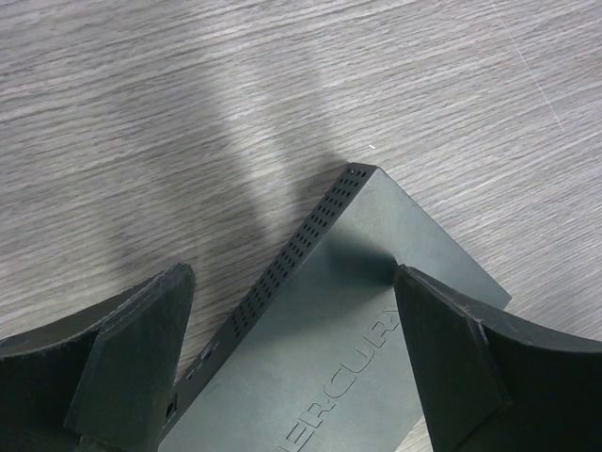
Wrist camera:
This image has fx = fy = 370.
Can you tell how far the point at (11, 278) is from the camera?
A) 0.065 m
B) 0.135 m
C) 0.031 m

B)

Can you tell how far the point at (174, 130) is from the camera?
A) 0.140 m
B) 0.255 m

A)

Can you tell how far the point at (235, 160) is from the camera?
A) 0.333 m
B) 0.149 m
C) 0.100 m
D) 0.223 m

B)

